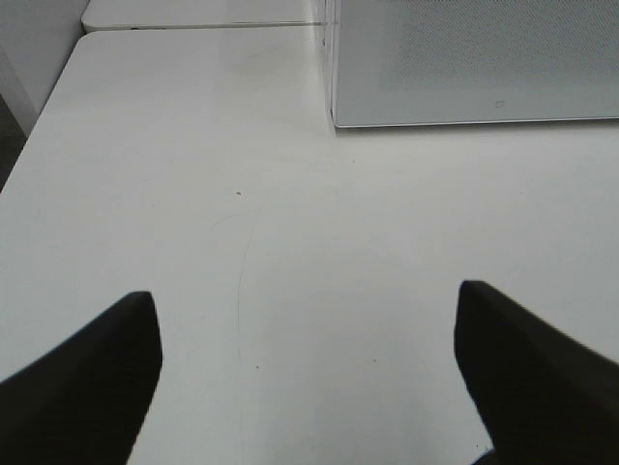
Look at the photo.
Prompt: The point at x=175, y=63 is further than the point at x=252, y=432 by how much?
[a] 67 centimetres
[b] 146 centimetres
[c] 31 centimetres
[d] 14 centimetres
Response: [c] 31 centimetres

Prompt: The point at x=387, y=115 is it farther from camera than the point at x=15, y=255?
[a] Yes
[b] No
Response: [a] Yes

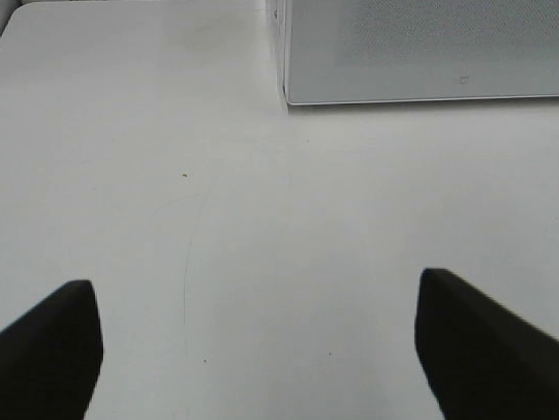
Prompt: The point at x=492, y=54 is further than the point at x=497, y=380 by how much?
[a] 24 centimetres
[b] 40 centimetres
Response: [b] 40 centimetres

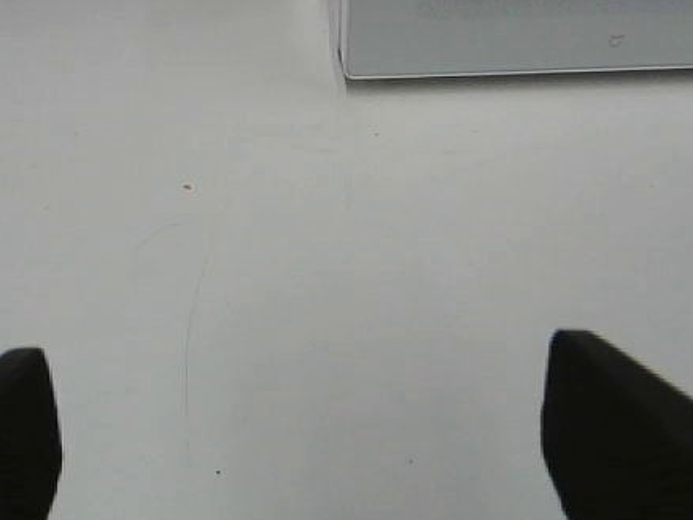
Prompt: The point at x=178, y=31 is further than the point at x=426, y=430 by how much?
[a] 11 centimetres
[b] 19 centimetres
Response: [b] 19 centimetres

